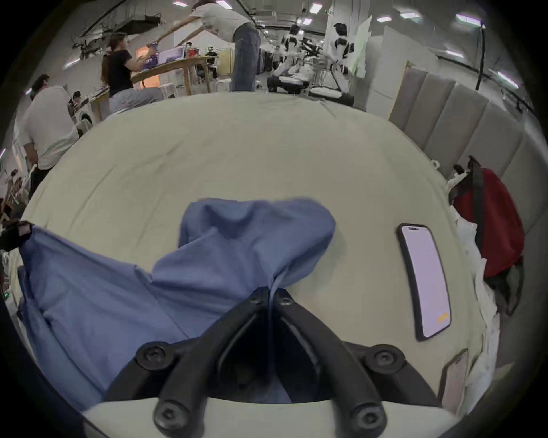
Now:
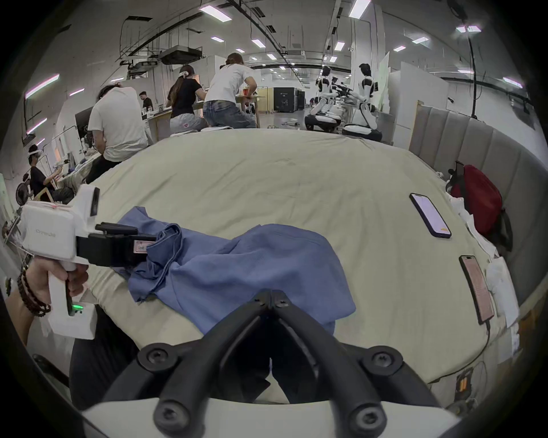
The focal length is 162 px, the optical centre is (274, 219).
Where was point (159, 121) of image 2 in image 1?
[100, 102]
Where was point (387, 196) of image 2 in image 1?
[345, 238]
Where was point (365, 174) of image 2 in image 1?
[308, 172]
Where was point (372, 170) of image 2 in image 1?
[328, 157]
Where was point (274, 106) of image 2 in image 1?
[237, 68]
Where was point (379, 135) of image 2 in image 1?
[351, 100]
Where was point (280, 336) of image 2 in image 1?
on the gripper
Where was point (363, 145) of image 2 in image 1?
[323, 109]
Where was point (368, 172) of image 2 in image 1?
[318, 164]
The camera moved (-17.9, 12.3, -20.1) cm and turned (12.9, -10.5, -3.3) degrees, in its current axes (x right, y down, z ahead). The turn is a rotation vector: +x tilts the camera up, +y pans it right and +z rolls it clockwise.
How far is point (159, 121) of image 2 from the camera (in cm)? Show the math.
Same point in image 1: (100, 102)
Lens distortion: too large to triangulate
Depth by eye ≈ 182.2 cm
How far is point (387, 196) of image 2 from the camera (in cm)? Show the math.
Same point in image 1: (345, 238)
Lens distortion: too large to triangulate
Depth by eye ≈ 34.7 cm
